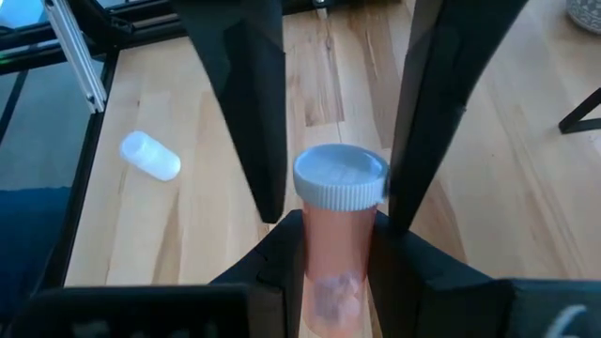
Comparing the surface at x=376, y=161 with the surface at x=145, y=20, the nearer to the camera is the surface at x=376, y=161.
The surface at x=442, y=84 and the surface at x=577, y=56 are 36.5 cm apart.
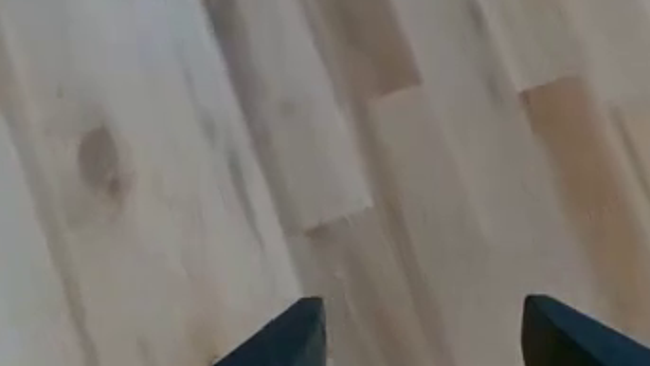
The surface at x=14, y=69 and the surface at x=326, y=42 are 14.0 cm apart.
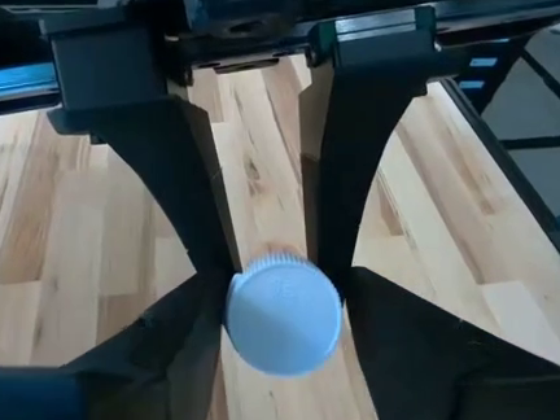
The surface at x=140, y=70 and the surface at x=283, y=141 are 35.7 cm apart.
